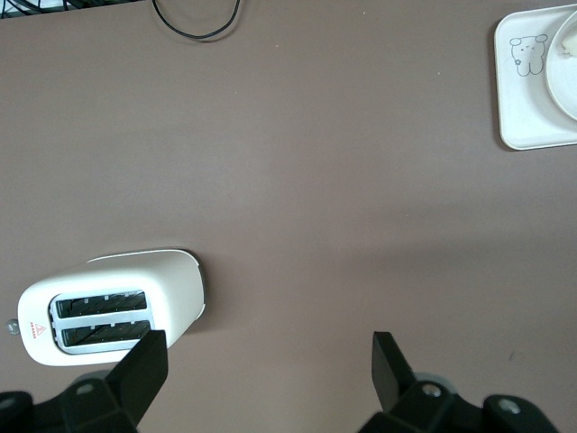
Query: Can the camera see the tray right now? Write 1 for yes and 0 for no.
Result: 1
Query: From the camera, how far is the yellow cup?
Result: There isn't a yellow cup in this view.
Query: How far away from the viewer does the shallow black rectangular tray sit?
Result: I can't tell, because I don't see any shallow black rectangular tray.
